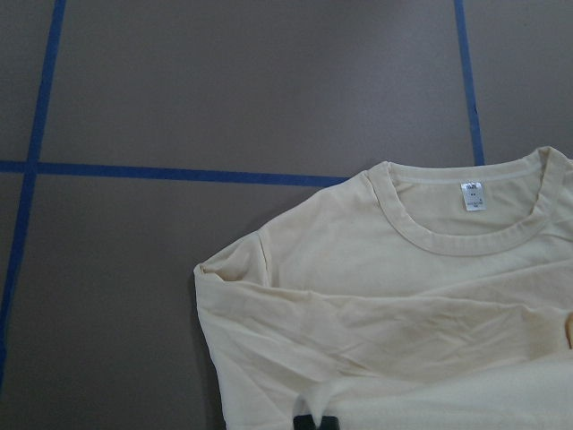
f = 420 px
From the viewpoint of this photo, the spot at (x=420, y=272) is 36.0 centimetres away.
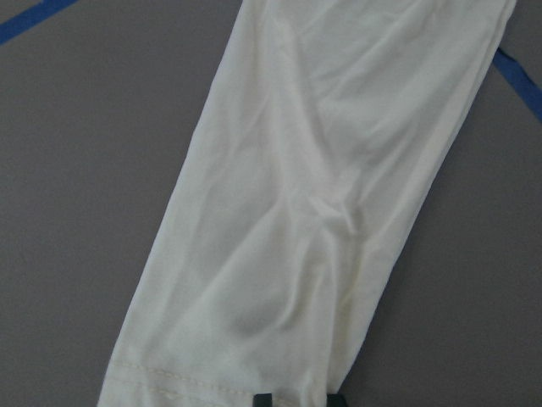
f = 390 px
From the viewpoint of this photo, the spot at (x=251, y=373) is 15.4 centimetres away.
